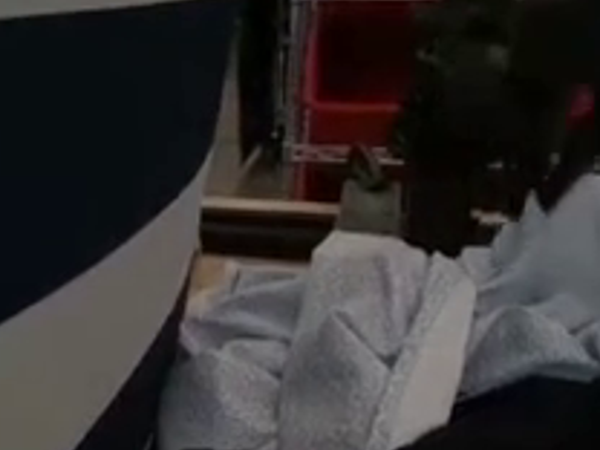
Along the viewing direction, how far away is the point at column 85, row 258?
(A) 12.1cm (B) 23.8cm

B

At what distance from the camera does the point at column 509, row 347 appear?
(A) 21.1cm (B) 10.4cm (C) 42.6cm

C

Estimate how far the point at column 226, row 396 lies from the point at column 85, row 258 in the physical scene.
(A) 38.8cm (B) 17.6cm (C) 3.7cm (D) 8.0cm

B

depth of the point at column 535, row 263
(A) 48.6cm (B) 23.8cm (C) 5.7cm (D) 11.6cm

A

How far is the point at column 99, row 390 away from the point at column 509, row 347?
(A) 21.1cm (B) 38.4cm

A

Estimate the camera's range to the point at column 99, row 390.
(A) 15.0cm (B) 27.7cm

B

Work out whether the point at column 12, row 183 or the point at column 217, row 373 is the more distant one.
(A) the point at column 12, row 183 (B) the point at column 217, row 373

B

